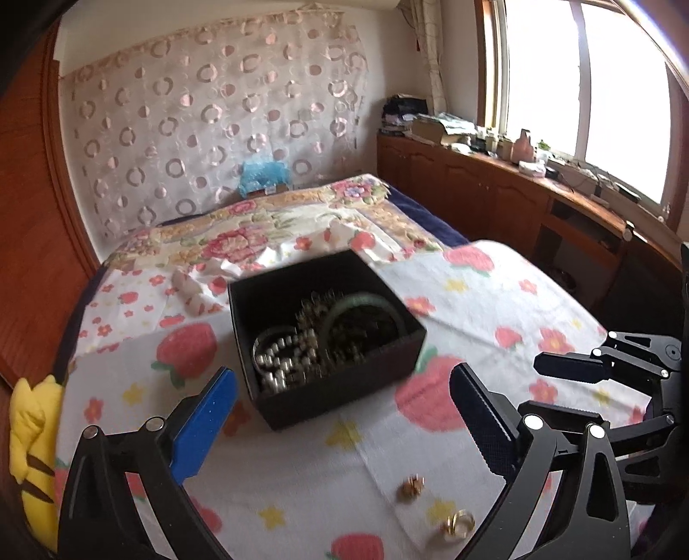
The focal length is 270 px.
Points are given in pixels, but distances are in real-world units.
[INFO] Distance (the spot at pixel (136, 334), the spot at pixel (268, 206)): 0.854 meters.
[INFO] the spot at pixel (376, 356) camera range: 0.167 meters.
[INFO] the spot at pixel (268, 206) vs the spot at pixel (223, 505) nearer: The spot at pixel (223, 505).
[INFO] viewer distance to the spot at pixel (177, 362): 0.223 meters.
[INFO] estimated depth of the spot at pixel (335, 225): 0.822 meters.
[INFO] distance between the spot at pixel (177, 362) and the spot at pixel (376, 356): 0.200 meters.
